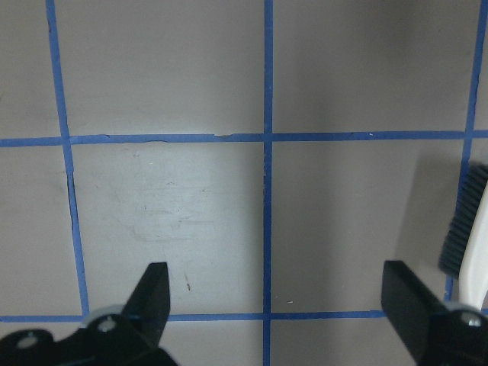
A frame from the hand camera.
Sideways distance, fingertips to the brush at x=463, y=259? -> 23.1 cm right
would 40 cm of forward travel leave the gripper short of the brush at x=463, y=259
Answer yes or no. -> no
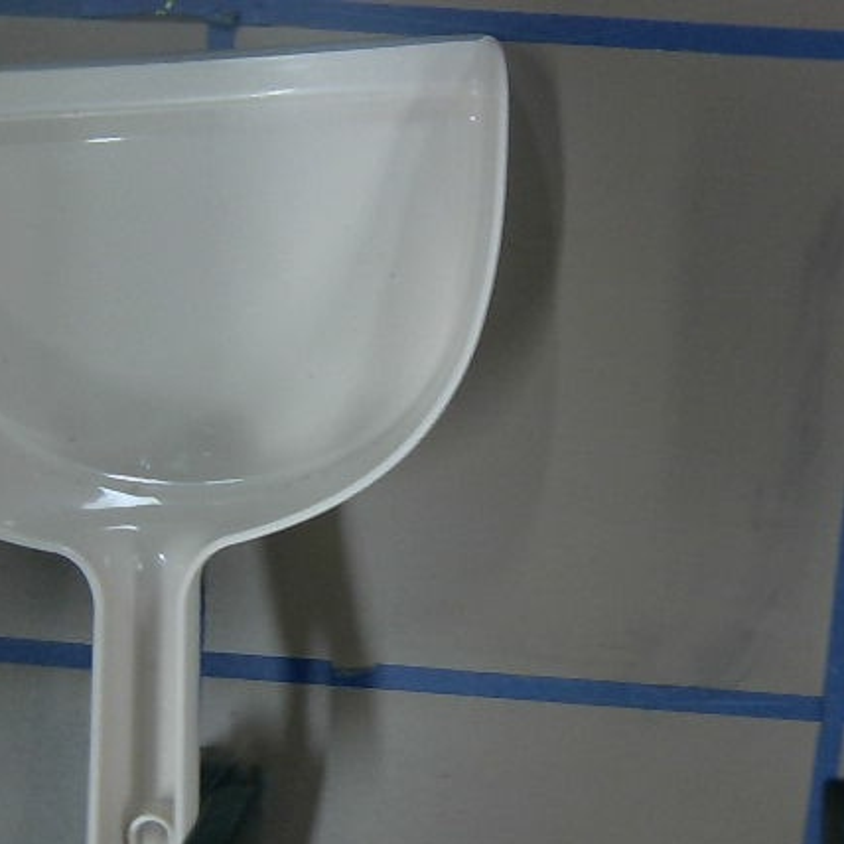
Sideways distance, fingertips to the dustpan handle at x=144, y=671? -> 11.0 cm left
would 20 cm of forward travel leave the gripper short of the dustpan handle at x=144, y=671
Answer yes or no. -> no
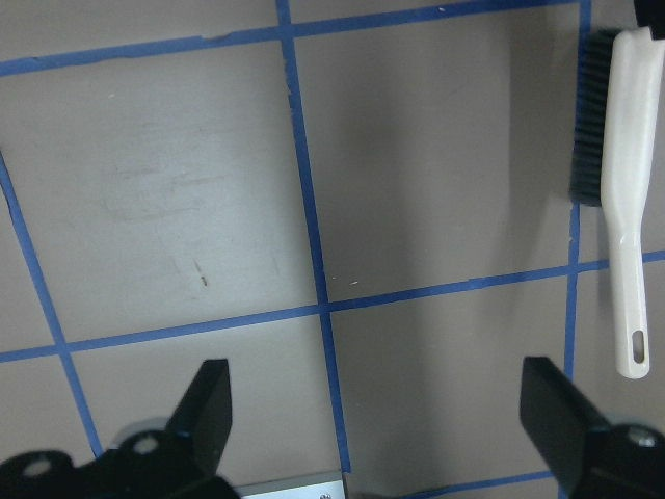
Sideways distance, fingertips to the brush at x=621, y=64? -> 19.0 cm right
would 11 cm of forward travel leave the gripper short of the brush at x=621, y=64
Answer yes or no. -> yes
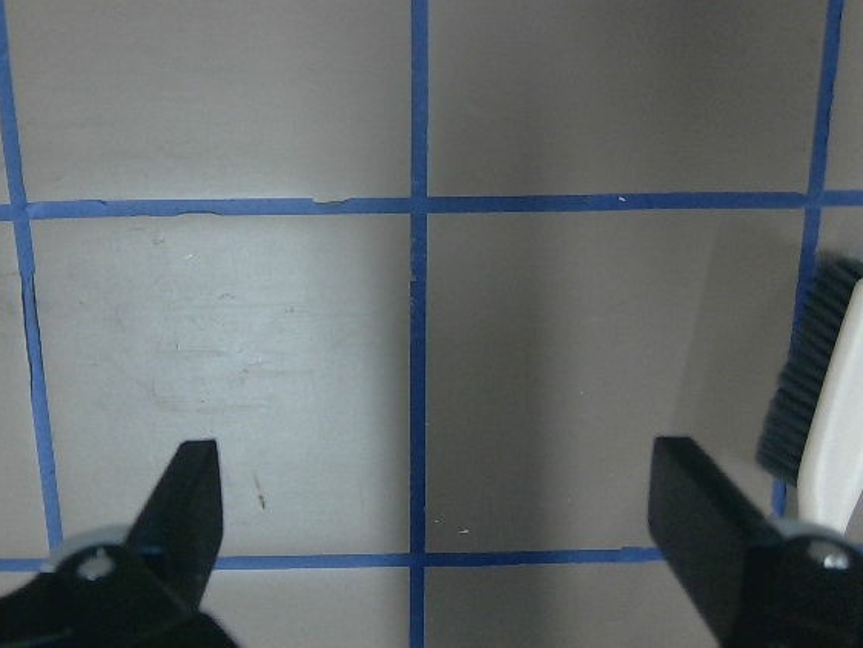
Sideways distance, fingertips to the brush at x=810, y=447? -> 23.1 cm right
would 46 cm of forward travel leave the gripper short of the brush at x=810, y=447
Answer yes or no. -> no
